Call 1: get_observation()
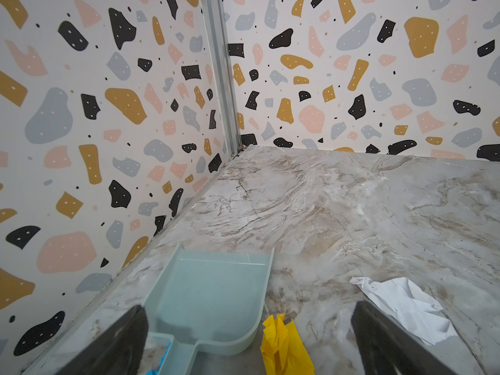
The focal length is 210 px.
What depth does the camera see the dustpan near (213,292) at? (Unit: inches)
The dustpan near (213,292) sits about 9.0 in away.
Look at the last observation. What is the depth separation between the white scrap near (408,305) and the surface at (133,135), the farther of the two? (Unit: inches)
Approximately 5.9 in.
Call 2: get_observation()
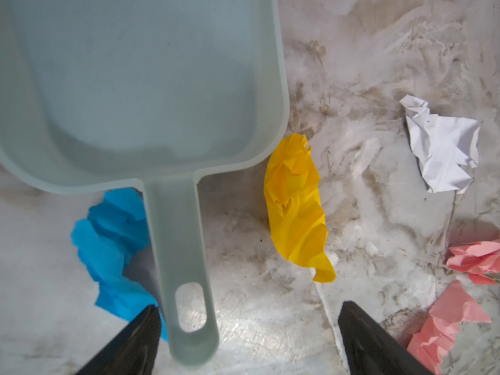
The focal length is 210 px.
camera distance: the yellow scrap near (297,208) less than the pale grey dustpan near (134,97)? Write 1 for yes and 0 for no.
0
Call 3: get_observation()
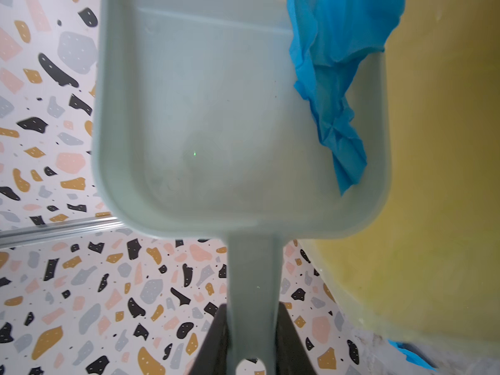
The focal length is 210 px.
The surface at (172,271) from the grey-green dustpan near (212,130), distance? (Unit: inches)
Roughly 22.8 in in a straight line.
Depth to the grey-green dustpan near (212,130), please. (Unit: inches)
Around 3.8 in.
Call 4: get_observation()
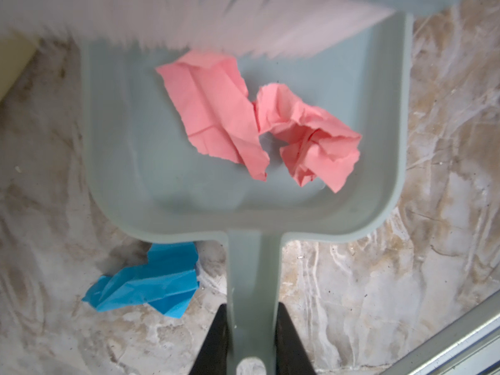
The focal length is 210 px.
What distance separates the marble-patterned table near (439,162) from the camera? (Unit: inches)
4.6 in or so.
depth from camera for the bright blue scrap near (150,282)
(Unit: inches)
Estimated at 4.5 in.
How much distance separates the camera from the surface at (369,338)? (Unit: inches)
The depth is 5.8 in.
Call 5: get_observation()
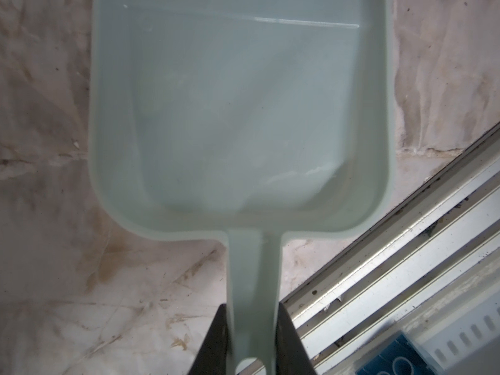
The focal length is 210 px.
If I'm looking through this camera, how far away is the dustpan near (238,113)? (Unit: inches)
Estimated at 4.1 in.
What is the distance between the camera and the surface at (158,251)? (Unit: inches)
Somewhere near 5.3 in.
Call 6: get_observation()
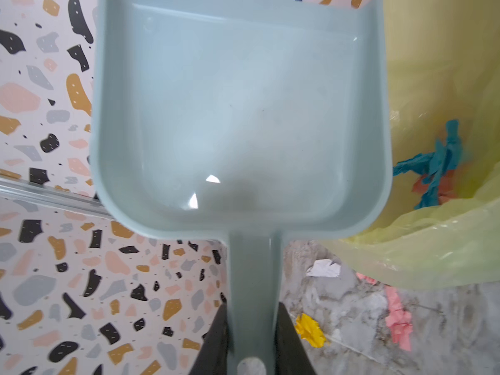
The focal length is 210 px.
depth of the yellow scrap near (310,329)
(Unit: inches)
Close to 16.3 in.
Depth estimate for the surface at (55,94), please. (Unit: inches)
16.4 in, roughly.
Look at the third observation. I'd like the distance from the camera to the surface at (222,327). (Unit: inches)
3.0 in, roughly.
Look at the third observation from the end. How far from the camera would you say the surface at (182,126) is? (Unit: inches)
Approximately 4.1 in.
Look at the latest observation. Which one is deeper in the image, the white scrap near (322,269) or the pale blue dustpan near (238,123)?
The white scrap.
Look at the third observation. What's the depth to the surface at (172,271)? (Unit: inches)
The camera is 22.9 in from the surface at (172,271).
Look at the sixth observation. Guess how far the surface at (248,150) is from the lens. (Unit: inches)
Its depth is about 4.3 in.
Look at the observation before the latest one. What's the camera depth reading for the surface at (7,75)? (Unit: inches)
Estimated at 4.3 in.
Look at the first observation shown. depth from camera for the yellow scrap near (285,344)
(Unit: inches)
About 6.7 in.
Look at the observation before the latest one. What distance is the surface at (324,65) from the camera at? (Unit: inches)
It's about 4.3 in away.
